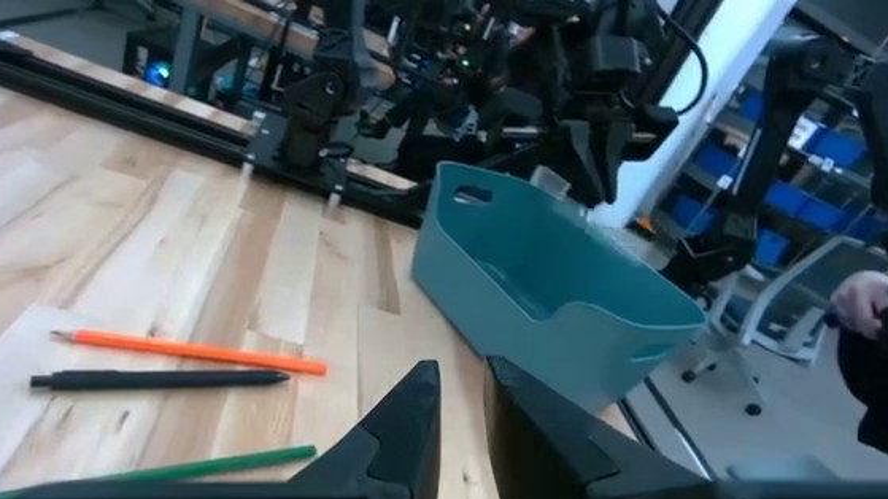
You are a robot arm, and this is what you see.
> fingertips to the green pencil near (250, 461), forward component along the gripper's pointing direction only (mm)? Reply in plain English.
Counting only the direction the gripper points, the green pencil near (250, 461) is ahead of the jaw tips by 143 millimeters.
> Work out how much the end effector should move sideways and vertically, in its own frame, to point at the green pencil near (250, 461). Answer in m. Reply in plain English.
In the gripper's frame, pointing the fingers straight at the green pencil near (250, 461) calls for a shift of 0.102 meters to the left and 0.135 meters down.
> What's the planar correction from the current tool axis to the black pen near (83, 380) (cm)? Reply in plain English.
The in-plane displacement from the gripper axis to the black pen near (83, 380) amounts to 19.6 centimeters to the left and 9.1 centimeters down.
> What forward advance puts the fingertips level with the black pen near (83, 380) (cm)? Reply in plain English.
The remaining forward travel before the fingers are even with the black pen near (83, 380) is 15.6 centimeters.
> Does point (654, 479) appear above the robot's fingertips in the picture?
No.
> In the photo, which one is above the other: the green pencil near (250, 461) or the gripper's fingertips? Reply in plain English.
The gripper's fingertips appear above the green pencil near (250, 461) in the photo.
